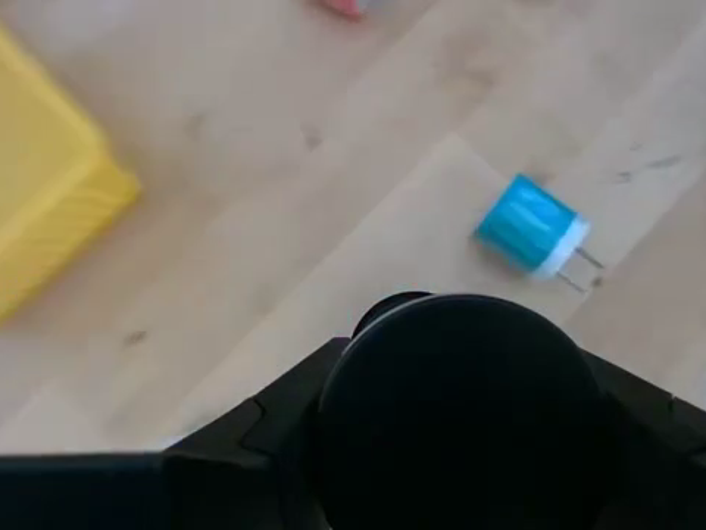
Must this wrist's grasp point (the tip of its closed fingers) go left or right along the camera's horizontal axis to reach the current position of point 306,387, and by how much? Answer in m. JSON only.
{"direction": "left", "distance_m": 0.028}

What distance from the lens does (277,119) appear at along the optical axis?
0.213m

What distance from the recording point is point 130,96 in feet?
0.715

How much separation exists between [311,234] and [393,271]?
0.127ft

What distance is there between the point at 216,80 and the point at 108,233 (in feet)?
0.266

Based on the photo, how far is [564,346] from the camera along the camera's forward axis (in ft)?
0.225

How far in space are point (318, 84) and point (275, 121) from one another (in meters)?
0.025

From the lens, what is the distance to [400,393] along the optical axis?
2.70 inches

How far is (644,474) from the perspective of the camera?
0.204 ft

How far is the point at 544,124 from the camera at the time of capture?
8.08 inches

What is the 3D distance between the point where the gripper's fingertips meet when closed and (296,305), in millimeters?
106

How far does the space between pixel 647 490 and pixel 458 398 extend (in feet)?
0.095

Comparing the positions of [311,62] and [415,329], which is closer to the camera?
[415,329]

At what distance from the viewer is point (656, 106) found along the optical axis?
20.3 centimetres

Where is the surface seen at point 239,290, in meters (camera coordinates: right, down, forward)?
(-0.048, 0.011, 0.207)

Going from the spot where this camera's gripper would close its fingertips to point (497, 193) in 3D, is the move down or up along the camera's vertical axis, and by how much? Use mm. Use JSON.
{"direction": "up", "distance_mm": 52}

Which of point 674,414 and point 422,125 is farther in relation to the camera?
point 422,125

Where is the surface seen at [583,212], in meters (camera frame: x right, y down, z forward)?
(0.101, -0.023, 0.200)

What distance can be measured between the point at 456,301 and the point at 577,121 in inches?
6.82

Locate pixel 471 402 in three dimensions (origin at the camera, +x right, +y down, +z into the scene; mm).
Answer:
(17, 20, 67)

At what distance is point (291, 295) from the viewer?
0.205 m

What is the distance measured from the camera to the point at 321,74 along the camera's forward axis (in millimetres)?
214

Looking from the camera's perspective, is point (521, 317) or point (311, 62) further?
point (311, 62)

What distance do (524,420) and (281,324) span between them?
14.8 cm

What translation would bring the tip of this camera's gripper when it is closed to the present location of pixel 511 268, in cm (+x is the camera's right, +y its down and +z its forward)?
(4.8, -1.9, 9.2)
